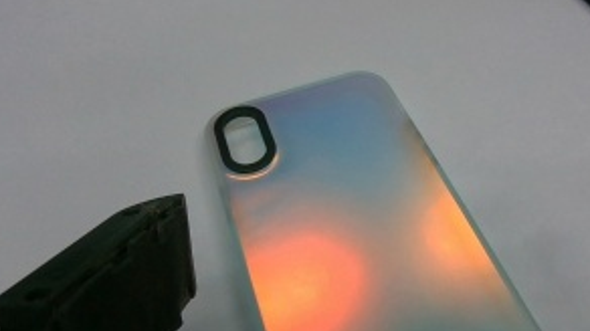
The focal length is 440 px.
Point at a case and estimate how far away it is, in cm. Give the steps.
Position in the image: (378, 267)
Endpoints: (251, 313), (487, 248)
Apparent span = √((487 - 251)² + (313 - 248)²) = 245 px
Actual span ≈ 7.8 cm
Distance from the camera = focal length · actual span / apparent span = 440 · 7.8 / 245 = 14.0 cm
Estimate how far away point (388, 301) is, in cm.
13.5
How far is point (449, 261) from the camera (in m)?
0.143
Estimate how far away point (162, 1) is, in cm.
21.3
